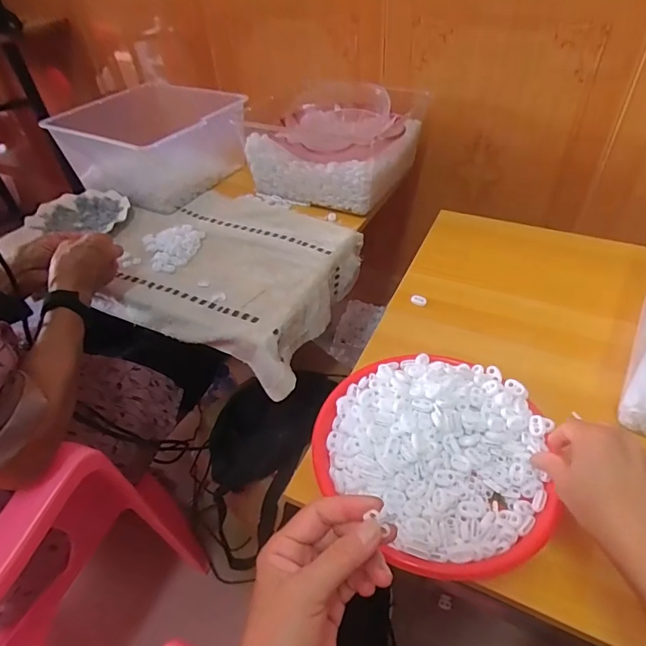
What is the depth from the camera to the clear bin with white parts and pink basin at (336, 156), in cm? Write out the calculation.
Edge pixels: (243, 149), (416, 149)
Actual size parallel to the image plane ≈ 33.3 cm
Apparent size = 416 - 243 = 173 px
Focal length ≈ 450 px
Depth = focal length * actual size / apparent size = 450 * 33.3 / 173 = 86.6 cm
